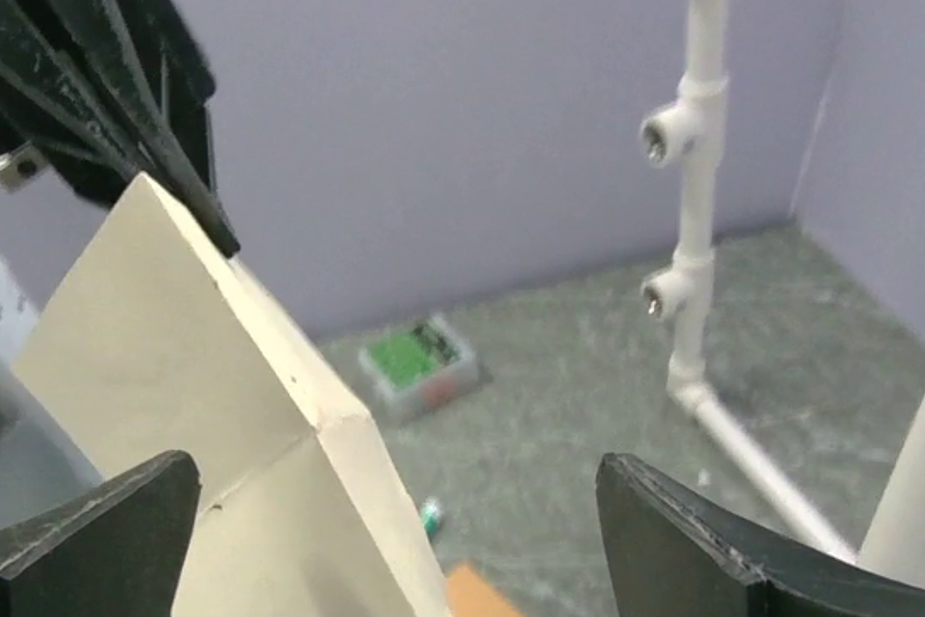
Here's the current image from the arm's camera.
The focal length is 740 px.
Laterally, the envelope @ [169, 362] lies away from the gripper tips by 2 inches to the left.
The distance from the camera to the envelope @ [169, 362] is 7 inches.
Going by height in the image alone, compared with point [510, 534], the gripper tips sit higher.
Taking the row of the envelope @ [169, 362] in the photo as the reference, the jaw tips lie below it.
